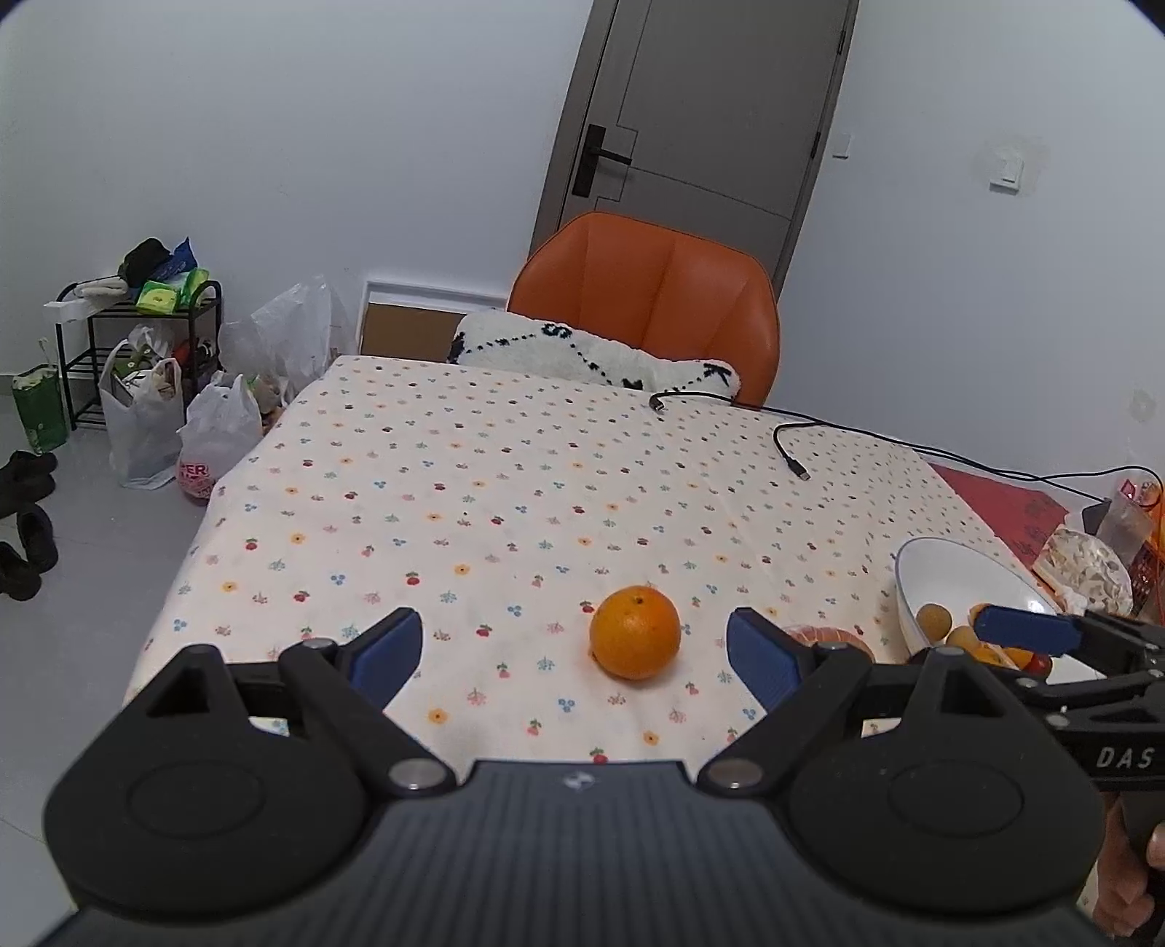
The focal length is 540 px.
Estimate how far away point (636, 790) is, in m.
0.057
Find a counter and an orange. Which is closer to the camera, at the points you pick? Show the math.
Counter: at (509, 473), depth ≈ 36.4 cm
Orange: at (635, 632), depth ≈ 22.6 cm
Depths: 22.6 < 36.4
Answer: orange
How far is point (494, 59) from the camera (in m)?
1.225
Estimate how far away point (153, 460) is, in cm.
122.4
